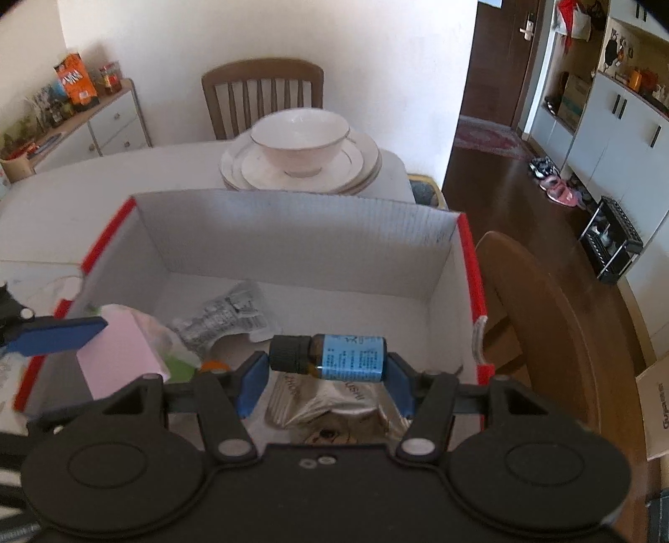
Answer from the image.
<question>Pixel (558, 164) — depth? Give it in cm. Number only.</question>
<answer>178.6</answer>
<question>How much distance separates the camera from pixel (111, 402)? Give it in cm. Number only.</question>
<answer>6.5</answer>
<question>Would you say pixel (241, 125) sits under 200 cm away from the camera? Answer yes or no.</question>
<answer>Yes</answer>
<question>What's the straight distance from pixel (440, 229) over to pixel (558, 164)? Give it in cm. Number only.</question>
<answer>248.6</answer>
<question>Please tell me the depth of pixel (392, 146) as seen from the camera. Give it in cm. Number only.</question>
<answer>111.7</answer>
<question>For this image, determine the depth of pixel (392, 239). Give it in cm. Number only.</question>
<answer>23.4</answer>
